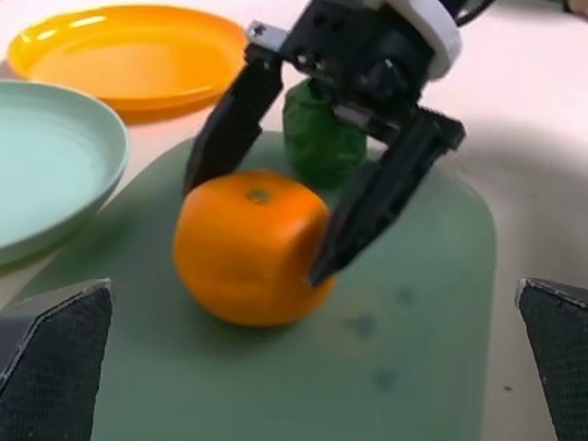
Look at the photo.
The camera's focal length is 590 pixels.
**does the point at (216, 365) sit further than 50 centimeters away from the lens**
No.

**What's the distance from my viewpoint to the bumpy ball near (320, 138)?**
32.8 centimeters.

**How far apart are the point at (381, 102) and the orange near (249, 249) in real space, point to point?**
8.4 centimeters.

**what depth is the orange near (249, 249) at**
22.9 centimeters.

